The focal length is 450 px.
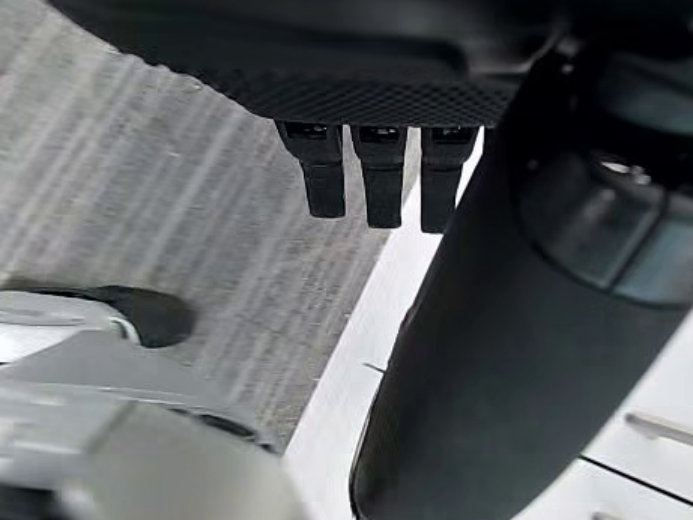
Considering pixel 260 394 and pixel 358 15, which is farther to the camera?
pixel 260 394

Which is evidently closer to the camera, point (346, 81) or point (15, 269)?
point (346, 81)

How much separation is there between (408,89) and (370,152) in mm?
68

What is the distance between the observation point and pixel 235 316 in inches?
25.19

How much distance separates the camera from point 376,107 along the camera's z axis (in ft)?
0.27

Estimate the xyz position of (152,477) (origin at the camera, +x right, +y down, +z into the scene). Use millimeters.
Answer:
(-56, 64, 145)

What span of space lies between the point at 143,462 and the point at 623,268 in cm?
14.9

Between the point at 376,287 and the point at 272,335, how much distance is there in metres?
0.16

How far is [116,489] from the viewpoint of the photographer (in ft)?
0.43

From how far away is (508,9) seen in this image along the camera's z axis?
1.75 inches

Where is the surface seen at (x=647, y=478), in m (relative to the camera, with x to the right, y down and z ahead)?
(0.181, 0.132, 0.247)

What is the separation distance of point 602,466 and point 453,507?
0.28 metres

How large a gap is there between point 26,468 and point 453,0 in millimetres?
145

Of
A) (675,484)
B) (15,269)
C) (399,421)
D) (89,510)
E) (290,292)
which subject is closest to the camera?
(399,421)

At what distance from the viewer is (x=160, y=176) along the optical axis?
1.985ft

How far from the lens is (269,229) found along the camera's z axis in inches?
25.75

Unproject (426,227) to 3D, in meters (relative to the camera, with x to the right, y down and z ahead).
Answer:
(0.033, -0.013, 0.181)

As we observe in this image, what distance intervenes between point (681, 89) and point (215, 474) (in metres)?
0.19

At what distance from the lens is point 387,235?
72.1cm

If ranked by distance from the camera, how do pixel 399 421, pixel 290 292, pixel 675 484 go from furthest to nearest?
pixel 290 292 > pixel 675 484 > pixel 399 421

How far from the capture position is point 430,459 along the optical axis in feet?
0.20

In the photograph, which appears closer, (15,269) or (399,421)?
(399,421)

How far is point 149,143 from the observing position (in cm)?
60.1
